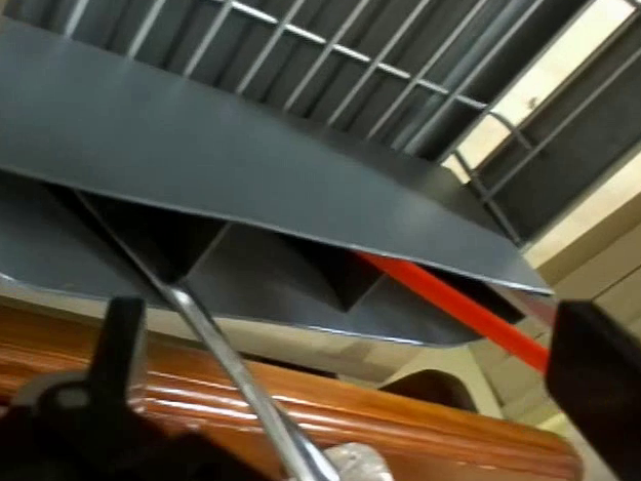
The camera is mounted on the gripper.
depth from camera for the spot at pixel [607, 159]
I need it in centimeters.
41.2 centimeters

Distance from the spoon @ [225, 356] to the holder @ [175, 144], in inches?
3.4 inches

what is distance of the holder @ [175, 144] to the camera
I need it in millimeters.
297 millimeters

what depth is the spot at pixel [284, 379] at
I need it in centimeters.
44.8 centimeters

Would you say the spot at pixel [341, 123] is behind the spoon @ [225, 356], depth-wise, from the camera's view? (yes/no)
yes

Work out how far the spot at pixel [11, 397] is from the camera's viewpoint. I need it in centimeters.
31.7 centimeters

